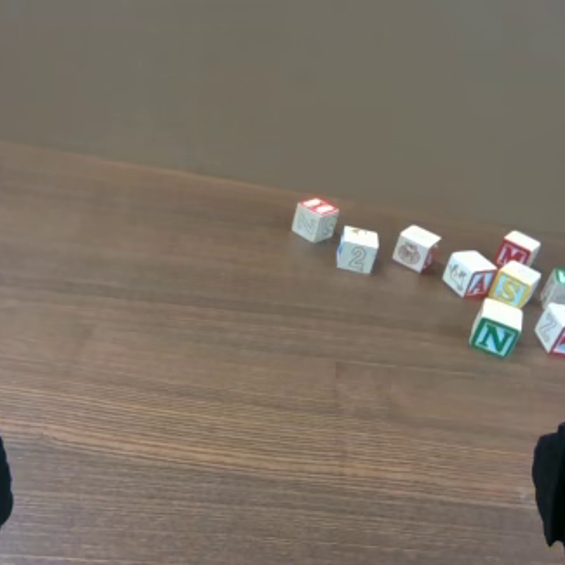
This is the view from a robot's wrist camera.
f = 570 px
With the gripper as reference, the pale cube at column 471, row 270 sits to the right.
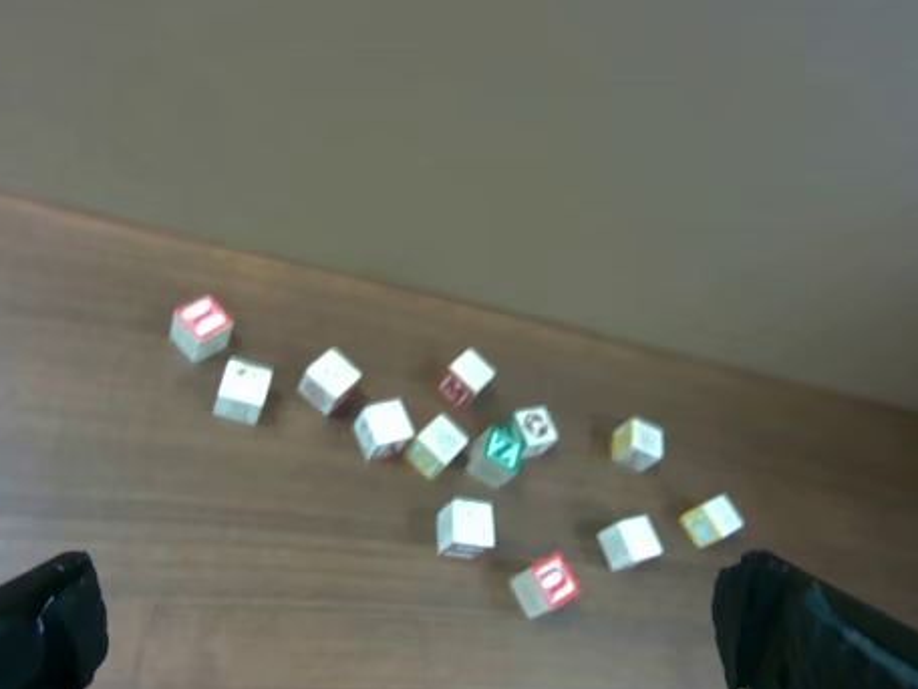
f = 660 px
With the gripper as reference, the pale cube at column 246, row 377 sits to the left.
